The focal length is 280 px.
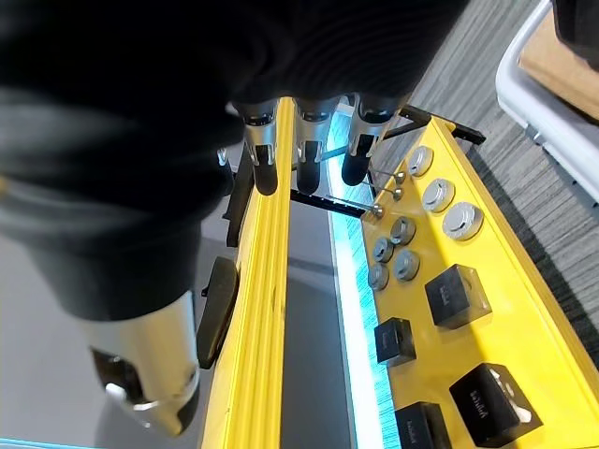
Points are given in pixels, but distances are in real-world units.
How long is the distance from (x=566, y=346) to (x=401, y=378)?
1.280 feet

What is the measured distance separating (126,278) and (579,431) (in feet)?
1.886

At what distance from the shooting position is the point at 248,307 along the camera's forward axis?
0.357 m

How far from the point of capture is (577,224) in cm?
59.7

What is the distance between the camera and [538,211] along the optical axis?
68.5 cm

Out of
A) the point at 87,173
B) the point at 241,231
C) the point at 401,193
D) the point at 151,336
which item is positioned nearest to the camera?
the point at 87,173

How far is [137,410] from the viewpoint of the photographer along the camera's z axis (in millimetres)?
104

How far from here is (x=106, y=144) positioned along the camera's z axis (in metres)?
0.047

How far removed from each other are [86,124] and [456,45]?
1502 millimetres

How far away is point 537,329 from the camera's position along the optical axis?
0.447 m

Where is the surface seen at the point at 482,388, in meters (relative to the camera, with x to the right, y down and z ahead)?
(0.326, 0.261, 0.476)

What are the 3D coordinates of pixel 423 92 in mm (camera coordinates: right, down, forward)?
(612, -659, 1298)

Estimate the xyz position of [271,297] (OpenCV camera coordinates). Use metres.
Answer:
(-0.026, 0.086, 0.384)

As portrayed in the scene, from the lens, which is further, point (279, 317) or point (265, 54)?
point (279, 317)

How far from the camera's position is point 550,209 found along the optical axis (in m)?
0.658

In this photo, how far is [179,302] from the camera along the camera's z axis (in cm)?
8.3

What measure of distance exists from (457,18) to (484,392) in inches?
23.26

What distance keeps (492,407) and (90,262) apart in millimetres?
603

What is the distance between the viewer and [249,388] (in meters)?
0.299

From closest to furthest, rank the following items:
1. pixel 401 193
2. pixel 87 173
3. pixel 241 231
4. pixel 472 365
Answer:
1. pixel 87 173
2. pixel 472 365
3. pixel 241 231
4. pixel 401 193

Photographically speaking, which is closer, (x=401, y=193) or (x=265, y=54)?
(x=265, y=54)

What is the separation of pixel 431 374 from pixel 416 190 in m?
0.498

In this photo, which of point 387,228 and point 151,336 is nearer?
point 151,336
